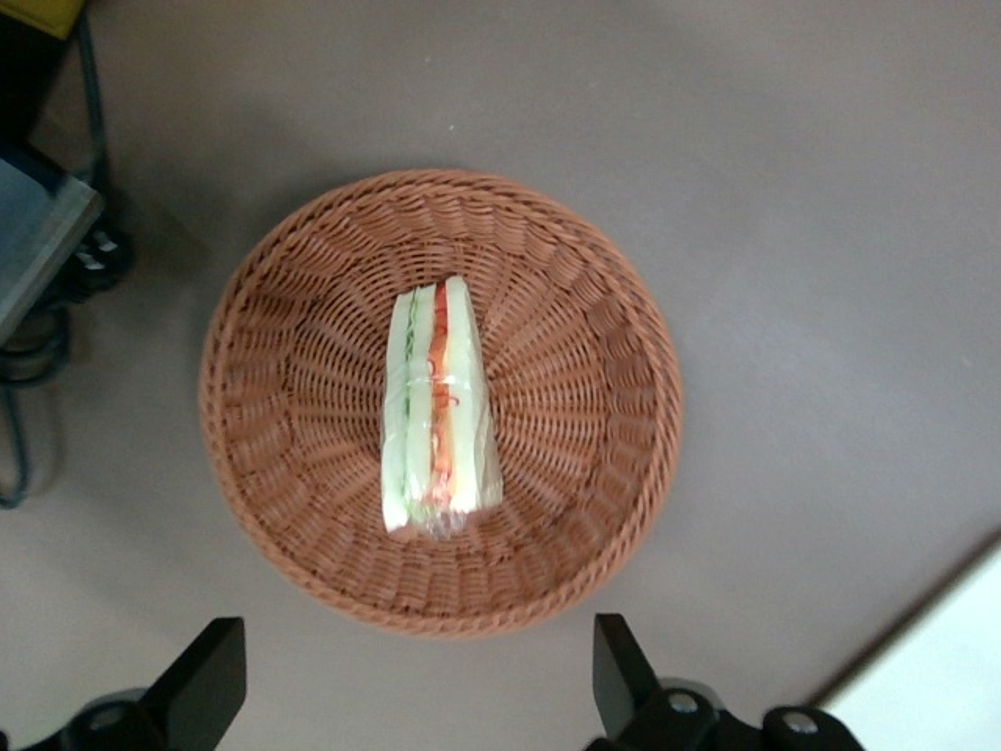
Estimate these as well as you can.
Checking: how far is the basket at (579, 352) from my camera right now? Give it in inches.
15.5
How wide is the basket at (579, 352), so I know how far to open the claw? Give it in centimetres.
29.0
